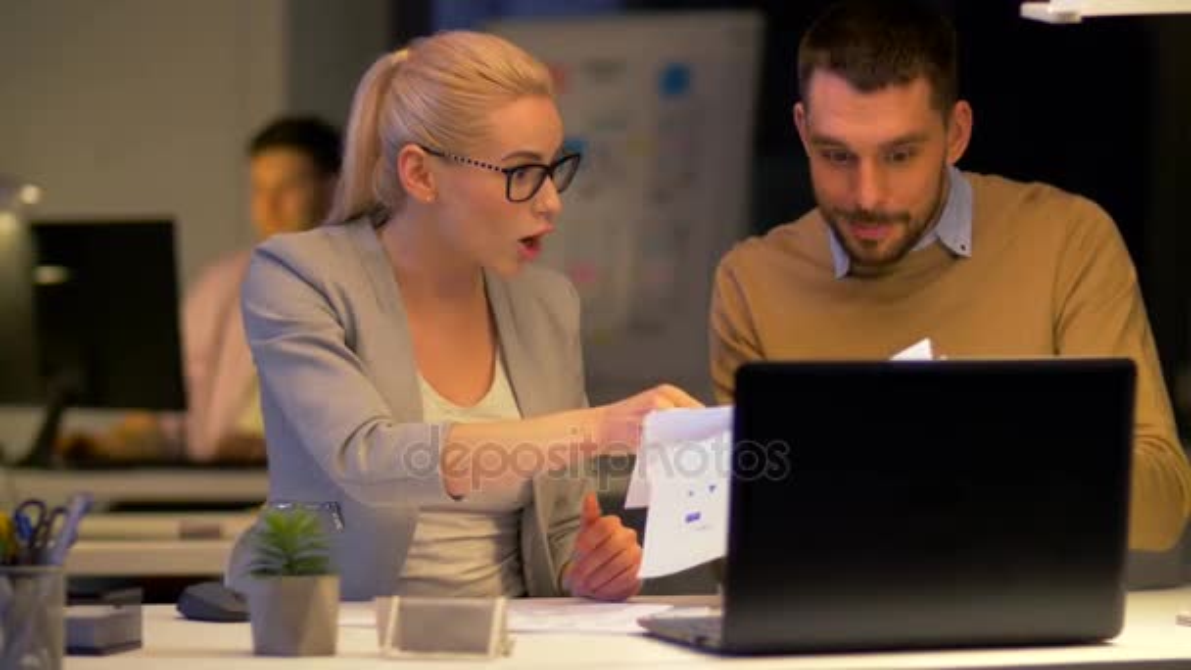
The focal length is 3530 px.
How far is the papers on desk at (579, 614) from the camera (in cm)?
427.1
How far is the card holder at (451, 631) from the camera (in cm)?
367.9
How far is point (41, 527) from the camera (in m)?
3.499
